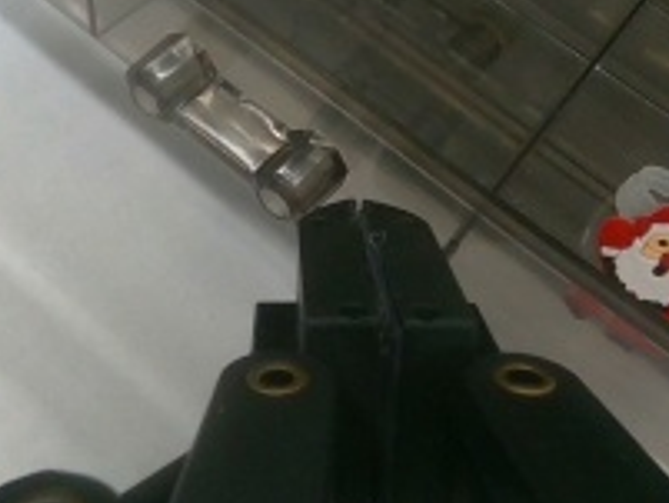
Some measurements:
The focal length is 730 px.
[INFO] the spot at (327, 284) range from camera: 83 mm
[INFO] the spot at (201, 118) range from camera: 101 mm
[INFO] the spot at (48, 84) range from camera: 197 mm
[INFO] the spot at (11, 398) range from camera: 158 mm
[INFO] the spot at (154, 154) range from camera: 195 mm
